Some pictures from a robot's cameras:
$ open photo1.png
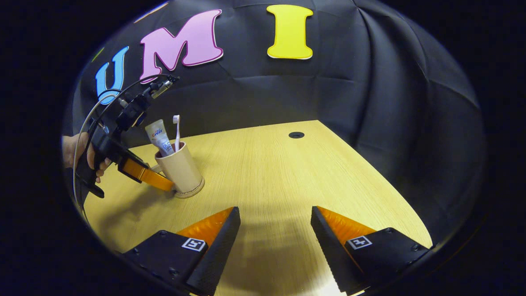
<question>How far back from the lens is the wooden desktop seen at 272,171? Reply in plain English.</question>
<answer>The camera sees the wooden desktop seen at 272,171 at a depth of 31.9 cm.</answer>
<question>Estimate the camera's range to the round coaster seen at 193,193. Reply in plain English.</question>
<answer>The estimated depth of the round coaster seen at 193,193 from the camera is 26.7 cm.</answer>
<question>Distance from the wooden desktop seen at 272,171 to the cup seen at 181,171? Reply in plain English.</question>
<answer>Taking depth into account, the cup seen at 181,171 and the wooden desktop seen at 272,171 are 19.6 cm apart.</answer>
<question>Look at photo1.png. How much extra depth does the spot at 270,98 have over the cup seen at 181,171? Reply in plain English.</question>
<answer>The spot at 270,98 sits deeper in the scene than the cup seen at 181,171, by 26.2 cm.</answer>
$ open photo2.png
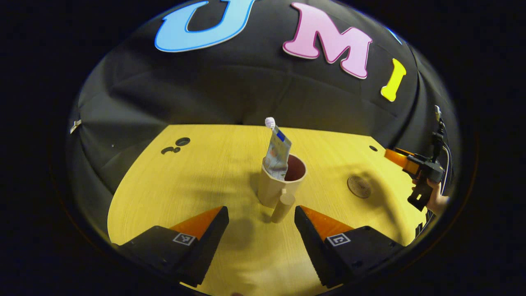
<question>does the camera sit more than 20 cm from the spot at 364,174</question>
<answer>yes</answer>
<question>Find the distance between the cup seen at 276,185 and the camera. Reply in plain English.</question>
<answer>Measured from the camera, the cup seen at 276,185 is 18.6 cm away.</answer>
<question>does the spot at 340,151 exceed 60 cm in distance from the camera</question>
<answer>no</answer>
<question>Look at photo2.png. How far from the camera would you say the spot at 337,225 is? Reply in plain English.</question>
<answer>In camera coordinates, the spot at 337,225 has a depth of 8.8 cm.</answer>
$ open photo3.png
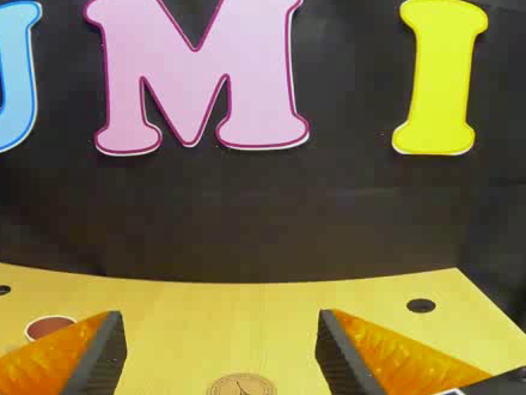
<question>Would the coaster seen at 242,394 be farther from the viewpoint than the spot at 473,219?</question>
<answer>no</answer>
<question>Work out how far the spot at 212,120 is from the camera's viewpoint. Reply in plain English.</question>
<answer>From the viewpoint of this photo, the spot at 212,120 is 60.2 cm away.</answer>
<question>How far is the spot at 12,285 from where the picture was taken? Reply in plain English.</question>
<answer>The distance between the lens and the spot at 12,285 is 67.2 cm.</answer>
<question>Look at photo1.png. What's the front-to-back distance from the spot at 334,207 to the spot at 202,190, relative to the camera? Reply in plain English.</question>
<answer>The distance from the camera to the spot at 202,190 minus the distance to the spot at 334,207 comes out to 7.9 cm.</answer>
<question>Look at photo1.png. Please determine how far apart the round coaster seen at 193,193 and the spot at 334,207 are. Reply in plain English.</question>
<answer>Going straight from the round coaster seen at 193,193 to the spot at 334,207 covers 27.9 cm.</answer>
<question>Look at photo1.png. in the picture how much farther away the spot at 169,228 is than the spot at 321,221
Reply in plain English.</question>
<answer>The difference in camera distance, the spot at 169,228 minus the spot at 321,221, is 7.4 cm.</answer>
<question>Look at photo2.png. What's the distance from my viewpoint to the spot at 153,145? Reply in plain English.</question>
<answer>The spot at 153,145 sits 34.2 cm from the camera.</answer>
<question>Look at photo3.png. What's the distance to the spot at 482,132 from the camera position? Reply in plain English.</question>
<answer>From where the picture was taken, the spot at 482,132 is about 62.2 cm away.</answer>
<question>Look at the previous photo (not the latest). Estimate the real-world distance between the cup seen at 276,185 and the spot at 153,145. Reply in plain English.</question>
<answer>Measured in 3D, the distance from the cup seen at 276,185 to the spot at 153,145 is 43.6 cm.</answer>
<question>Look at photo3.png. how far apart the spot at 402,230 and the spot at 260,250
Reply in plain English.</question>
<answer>The distance from the spot at 402,230 to the spot at 260,250 is 27.1 cm.</answer>
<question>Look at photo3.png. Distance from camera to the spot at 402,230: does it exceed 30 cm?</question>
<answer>yes</answer>
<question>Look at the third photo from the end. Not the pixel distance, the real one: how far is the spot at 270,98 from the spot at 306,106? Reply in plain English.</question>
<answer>The 3D distance between the spot at 270,98 and the spot at 306,106 comes to 15.3 cm.</answer>
